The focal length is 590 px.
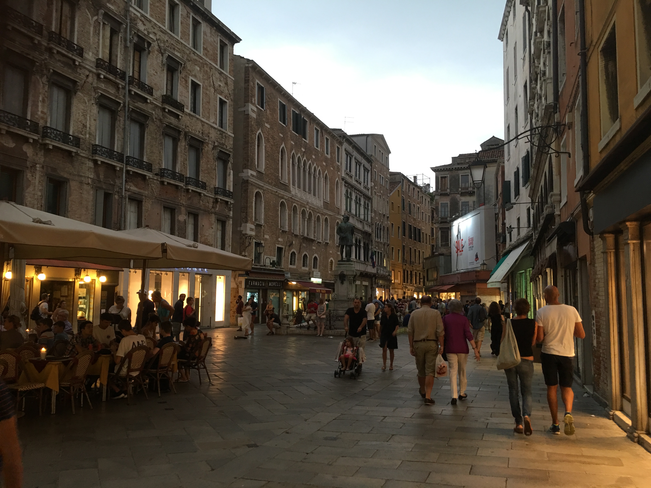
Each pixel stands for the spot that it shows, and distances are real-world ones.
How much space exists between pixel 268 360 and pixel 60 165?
417 inches

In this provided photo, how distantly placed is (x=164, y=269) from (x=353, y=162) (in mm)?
32962

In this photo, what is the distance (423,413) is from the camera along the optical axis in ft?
27.0

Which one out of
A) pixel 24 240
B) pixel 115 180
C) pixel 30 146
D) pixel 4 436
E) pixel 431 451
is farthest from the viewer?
pixel 115 180

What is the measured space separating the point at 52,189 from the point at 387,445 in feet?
55.9

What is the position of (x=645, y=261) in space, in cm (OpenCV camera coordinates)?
(368, 21, 683)

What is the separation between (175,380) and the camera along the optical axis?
36.0 ft

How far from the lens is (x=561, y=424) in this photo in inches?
295

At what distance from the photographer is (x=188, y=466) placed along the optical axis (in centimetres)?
565

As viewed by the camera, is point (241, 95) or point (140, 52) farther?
point (241, 95)

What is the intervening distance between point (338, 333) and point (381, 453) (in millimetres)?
17363

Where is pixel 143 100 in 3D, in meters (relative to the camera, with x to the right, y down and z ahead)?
(-7.36, -5.82, 24.02)

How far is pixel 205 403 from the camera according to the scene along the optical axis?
28.9 ft

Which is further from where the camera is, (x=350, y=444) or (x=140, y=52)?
(x=140, y=52)

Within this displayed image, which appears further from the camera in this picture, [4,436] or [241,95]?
[241,95]

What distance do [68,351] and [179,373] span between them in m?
2.01

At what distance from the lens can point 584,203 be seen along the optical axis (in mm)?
9344

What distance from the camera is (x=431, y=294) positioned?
63219mm

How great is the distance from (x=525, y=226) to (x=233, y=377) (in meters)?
17.0

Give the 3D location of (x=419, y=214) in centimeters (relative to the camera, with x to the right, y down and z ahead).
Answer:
(1181, -371, 7450)

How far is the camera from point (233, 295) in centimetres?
3108

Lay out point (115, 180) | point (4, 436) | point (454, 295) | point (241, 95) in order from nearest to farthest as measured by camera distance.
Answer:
point (4, 436), point (115, 180), point (241, 95), point (454, 295)

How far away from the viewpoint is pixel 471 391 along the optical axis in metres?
10.3
